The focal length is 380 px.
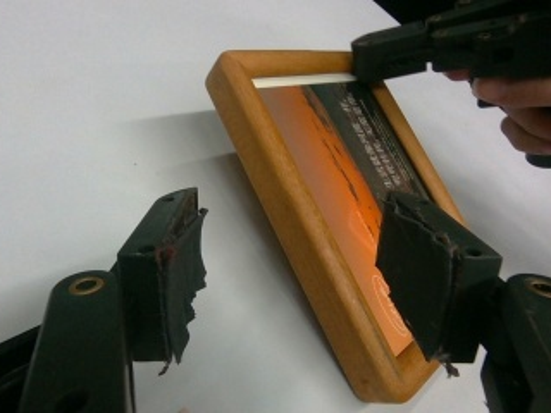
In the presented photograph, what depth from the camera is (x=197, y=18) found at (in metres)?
0.316

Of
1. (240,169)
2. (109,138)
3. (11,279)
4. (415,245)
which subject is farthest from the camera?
(240,169)

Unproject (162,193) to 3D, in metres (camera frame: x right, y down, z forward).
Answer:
(-0.057, -0.007, 0.187)

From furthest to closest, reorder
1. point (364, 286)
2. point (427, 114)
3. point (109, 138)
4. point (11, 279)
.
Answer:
1. point (427, 114)
2. point (109, 138)
3. point (364, 286)
4. point (11, 279)

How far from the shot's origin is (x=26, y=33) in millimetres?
218

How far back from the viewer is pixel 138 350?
7.6cm

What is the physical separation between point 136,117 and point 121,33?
8.9cm

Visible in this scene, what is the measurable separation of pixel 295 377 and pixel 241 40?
27.6 cm

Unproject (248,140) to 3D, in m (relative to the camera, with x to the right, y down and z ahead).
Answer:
(-0.012, -0.030, 0.168)

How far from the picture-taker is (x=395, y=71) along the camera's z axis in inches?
8.73

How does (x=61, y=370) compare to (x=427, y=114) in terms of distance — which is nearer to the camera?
(x=61, y=370)

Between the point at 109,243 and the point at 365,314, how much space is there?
0.112m

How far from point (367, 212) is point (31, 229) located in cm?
15.2

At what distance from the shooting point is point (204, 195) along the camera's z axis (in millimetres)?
198

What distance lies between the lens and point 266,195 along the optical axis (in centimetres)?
16.8

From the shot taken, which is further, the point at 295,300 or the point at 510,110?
the point at 510,110

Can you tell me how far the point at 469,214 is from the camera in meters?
0.298

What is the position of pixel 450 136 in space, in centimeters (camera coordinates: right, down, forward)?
(17.1, -6.9, 37.5)

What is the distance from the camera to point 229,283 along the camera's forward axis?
0.172m

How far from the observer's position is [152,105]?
22.5 centimetres

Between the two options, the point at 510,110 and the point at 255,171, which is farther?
the point at 510,110

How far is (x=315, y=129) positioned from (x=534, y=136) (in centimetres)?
14.6

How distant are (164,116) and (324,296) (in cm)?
14.3
